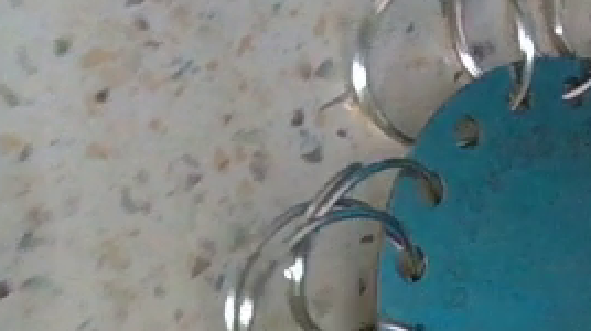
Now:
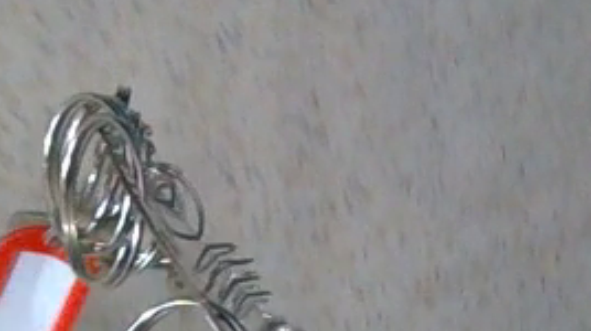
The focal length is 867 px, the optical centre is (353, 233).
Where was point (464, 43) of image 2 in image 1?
out of view
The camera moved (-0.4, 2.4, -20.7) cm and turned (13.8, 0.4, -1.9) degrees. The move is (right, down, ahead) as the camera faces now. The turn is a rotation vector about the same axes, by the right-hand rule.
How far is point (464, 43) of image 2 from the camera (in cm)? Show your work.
Same point in image 1: out of view, so can't triangulate
Estimated depth ≈ 35.2 cm
